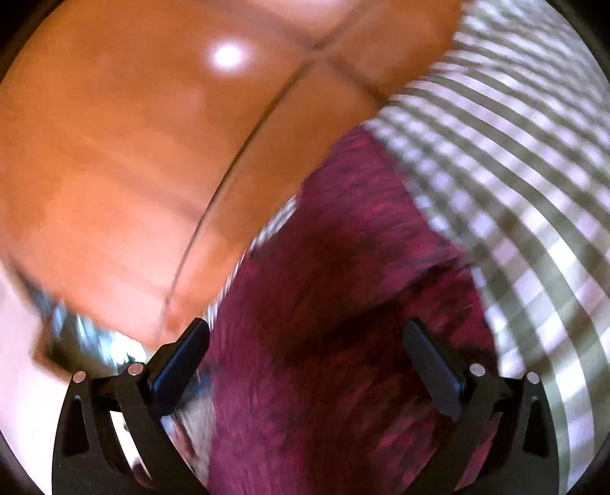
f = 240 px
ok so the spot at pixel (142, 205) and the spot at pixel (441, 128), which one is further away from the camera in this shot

That's the spot at pixel (142, 205).

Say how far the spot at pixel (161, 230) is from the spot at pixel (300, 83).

Around 43.0 cm, point to point.

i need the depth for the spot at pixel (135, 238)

Close to 48.1 cm.

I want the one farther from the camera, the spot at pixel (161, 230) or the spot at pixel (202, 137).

That's the spot at pixel (161, 230).

